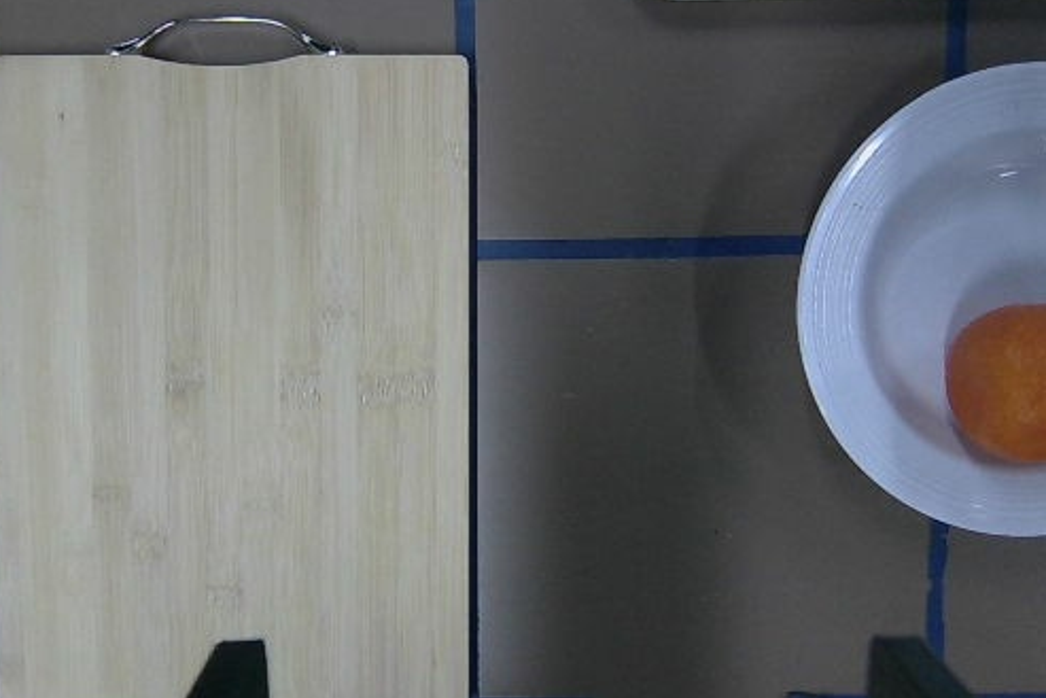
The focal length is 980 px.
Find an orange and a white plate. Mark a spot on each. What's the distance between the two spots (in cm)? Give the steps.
Orange: at (1040, 380), depth: about 42.8 cm
White plate: at (1002, 192), depth: about 47.9 cm
Offset across the image: about 8.9 cm
Depth offset = 47.9 - 42.8 = 5.1 cm
Distance = sqrt(offset across the image^2 + depth offset^2) = sqrt(8.9^2 + 5.1^2) = 10.3 cm
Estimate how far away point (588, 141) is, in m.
0.489
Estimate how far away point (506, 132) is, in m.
0.489
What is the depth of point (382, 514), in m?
0.499
